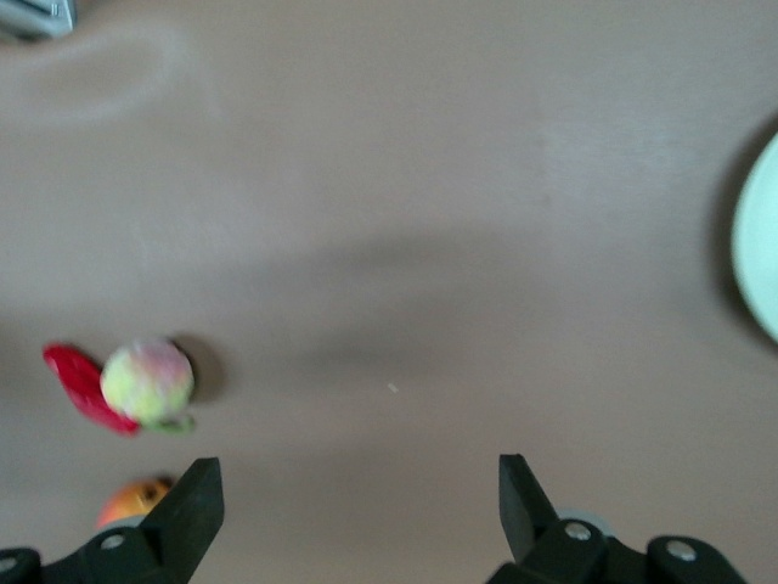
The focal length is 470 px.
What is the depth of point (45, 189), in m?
0.480
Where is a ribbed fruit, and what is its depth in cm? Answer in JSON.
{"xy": [146, 380], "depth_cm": 43.5}
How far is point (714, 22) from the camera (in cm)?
33.4
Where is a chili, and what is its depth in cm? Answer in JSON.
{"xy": [75, 380], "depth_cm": 48.5}
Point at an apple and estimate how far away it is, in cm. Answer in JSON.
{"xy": [137, 499], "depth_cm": 46.2}
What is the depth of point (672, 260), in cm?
36.5
